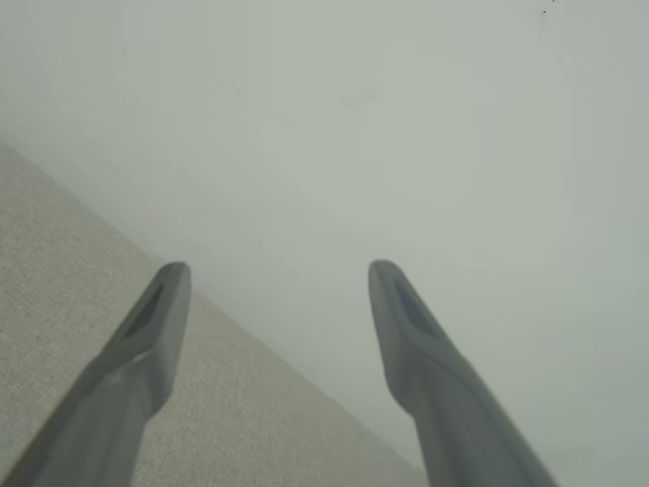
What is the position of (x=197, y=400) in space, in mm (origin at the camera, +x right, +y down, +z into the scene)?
(-98, 121, 340)

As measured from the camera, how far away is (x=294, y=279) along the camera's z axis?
0.652 meters

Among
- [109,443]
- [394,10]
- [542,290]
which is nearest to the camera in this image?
[109,443]

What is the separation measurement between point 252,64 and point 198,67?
0.065 meters

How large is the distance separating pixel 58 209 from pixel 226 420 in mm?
238

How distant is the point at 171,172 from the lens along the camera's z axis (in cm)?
58.0

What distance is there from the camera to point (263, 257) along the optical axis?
634 millimetres

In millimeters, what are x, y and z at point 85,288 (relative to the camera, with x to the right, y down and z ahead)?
(-185, 35, 336)

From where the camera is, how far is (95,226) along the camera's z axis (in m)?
0.418

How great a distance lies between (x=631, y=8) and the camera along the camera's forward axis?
562mm

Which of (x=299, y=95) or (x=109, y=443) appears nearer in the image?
(x=109, y=443)

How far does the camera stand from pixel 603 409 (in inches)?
31.44

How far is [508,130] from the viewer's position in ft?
1.979

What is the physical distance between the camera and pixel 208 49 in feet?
1.748

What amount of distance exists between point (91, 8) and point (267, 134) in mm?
252

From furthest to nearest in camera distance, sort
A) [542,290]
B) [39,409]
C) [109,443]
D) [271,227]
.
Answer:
[542,290], [271,227], [39,409], [109,443]

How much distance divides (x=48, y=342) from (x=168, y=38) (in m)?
0.399

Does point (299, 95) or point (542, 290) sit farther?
point (542, 290)

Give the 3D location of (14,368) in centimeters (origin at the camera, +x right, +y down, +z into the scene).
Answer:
(-17.6, 7.1, 24.1)

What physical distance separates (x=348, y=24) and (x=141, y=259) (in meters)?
0.363

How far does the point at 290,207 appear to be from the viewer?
2.009ft

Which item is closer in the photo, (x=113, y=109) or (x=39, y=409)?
(x=39, y=409)

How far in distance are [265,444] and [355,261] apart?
329mm
